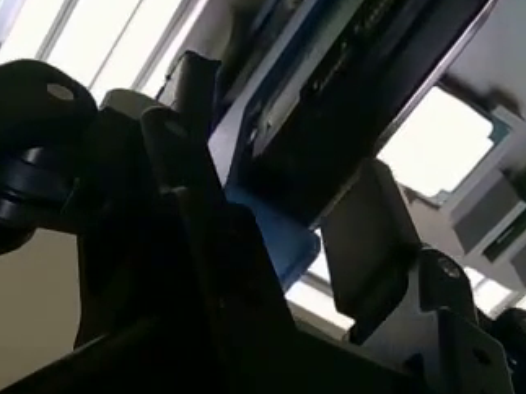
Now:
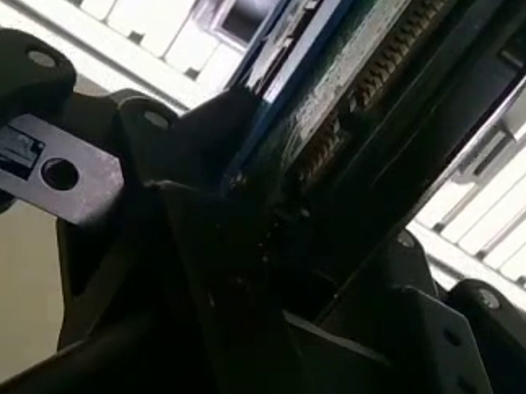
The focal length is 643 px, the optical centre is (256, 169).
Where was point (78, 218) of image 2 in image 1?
moved
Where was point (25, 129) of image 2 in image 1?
moved
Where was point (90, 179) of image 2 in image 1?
moved
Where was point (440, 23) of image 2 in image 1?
moved
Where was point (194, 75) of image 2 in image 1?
hidden
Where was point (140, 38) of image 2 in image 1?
hidden
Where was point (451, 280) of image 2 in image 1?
hidden
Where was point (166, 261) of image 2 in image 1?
on the gripper
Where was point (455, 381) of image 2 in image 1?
on the gripper
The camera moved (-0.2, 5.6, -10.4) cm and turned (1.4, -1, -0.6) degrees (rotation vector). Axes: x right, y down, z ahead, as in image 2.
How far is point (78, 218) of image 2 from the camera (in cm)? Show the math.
Same point in image 1: it moved, so can't triangulate
Estimated depth ≈ 10.1 cm
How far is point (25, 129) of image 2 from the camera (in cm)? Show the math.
Same point in image 1: it moved, so can't triangulate
Estimated depth ≈ 9.7 cm
